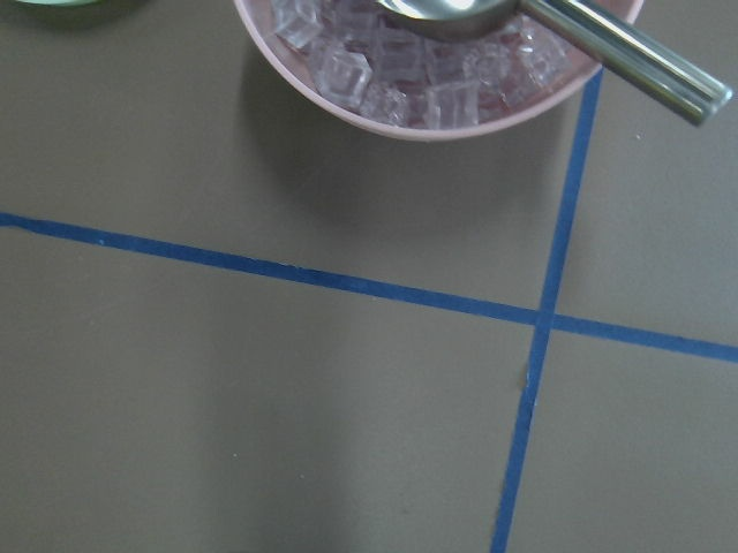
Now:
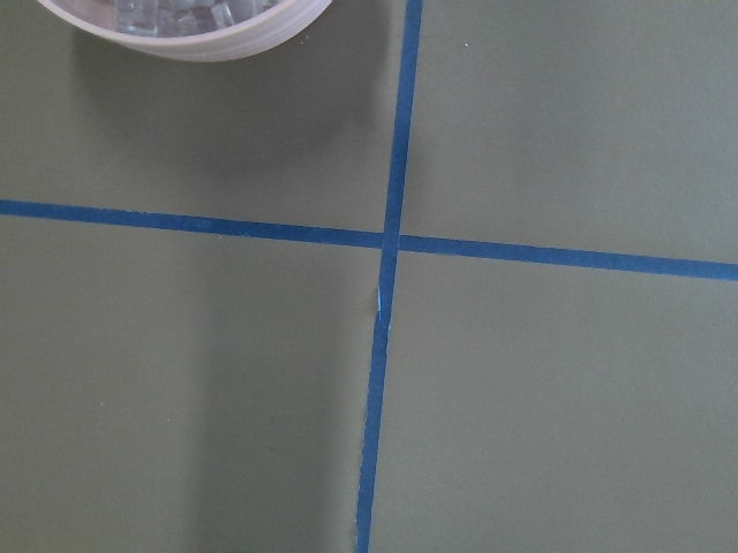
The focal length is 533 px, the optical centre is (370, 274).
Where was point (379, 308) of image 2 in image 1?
[527, 382]
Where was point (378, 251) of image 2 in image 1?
[531, 328]
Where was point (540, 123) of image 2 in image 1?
[700, 220]
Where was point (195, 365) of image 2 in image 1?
[336, 424]
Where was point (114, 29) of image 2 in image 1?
[317, 93]
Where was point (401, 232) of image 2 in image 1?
[556, 311]
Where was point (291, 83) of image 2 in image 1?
[460, 154]
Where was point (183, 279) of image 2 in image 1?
[333, 337]
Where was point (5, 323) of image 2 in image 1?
[141, 364]
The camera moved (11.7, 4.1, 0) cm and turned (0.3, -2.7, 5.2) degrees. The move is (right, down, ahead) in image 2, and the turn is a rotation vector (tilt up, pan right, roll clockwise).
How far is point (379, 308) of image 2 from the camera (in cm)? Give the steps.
In image 1: (527, 382)
Lens distortion: small
Without the rotation = (527, 382) rotated by (-0.3, 2.7, -5.2) degrees = (564, 371)
Shift in x = 564 - 379 = 185 px
Pixels from centre = 564 - 370 = 194 px
Depth = (focal length * move right - pixels from centre * move ahead) / shift = (533 * 11.7 - 194 * 0) / 185 = (6236.1 - 0) / 185 = 6236.1 / 185 = 33.7 cm
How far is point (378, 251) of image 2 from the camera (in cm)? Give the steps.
In image 1: (531, 328)
Lens distortion: small
Without the rotation = (531, 328) rotated by (-0.3, 2.7, -5.2) degrees = (563, 315)
Shift in x = 563 - 378 = 185 px
Pixels from centre = 563 - 370 = 193 px
Depth = (focal length * move right - pixels from centre * move ahead) / shift = (533 * 11.7 - 193 * 0) / 185 = (6236.1 - 0) / 185 = 6236.1 / 185 = 33.7 cm
